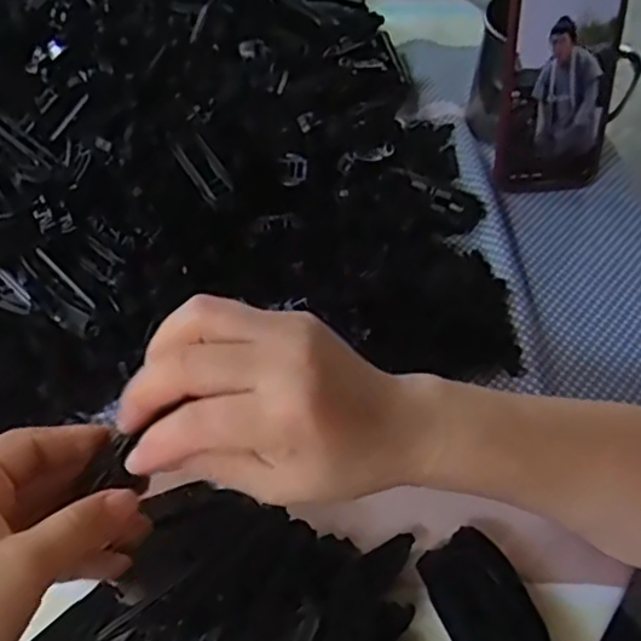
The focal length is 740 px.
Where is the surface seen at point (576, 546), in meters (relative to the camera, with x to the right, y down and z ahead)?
(0.125, 0.111, 0.356)

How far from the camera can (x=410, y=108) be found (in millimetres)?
632

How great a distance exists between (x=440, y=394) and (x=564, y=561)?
0.120 meters

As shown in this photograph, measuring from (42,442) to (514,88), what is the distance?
1.319 ft

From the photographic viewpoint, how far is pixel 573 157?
21.68 inches

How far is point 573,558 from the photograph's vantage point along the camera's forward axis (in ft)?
1.176

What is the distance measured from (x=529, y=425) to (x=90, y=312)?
0.235m

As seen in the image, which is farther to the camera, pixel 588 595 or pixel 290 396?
pixel 588 595

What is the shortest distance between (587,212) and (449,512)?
286 mm

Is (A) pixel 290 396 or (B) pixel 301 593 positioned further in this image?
(B) pixel 301 593

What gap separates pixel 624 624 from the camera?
1.980 feet

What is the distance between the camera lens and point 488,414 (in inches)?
12.44

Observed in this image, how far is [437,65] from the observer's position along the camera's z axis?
2.235 ft

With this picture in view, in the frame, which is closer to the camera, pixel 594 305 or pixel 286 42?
pixel 594 305

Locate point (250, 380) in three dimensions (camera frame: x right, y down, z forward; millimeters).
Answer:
(-26, 22, 271)

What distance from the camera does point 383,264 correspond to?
472 millimetres

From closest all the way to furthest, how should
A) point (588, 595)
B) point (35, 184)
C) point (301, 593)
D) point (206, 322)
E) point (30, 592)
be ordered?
1. point (30, 592)
2. point (206, 322)
3. point (301, 593)
4. point (588, 595)
5. point (35, 184)

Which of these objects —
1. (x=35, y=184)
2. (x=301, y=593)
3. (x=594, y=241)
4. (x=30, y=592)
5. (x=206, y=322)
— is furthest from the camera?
(x=594, y=241)

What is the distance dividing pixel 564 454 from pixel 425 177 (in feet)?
0.884

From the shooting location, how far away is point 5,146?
446 millimetres

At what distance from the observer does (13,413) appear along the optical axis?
40.0cm

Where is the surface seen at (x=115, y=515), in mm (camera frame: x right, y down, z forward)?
(-78, 74, 274)

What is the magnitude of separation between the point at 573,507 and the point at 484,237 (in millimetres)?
235
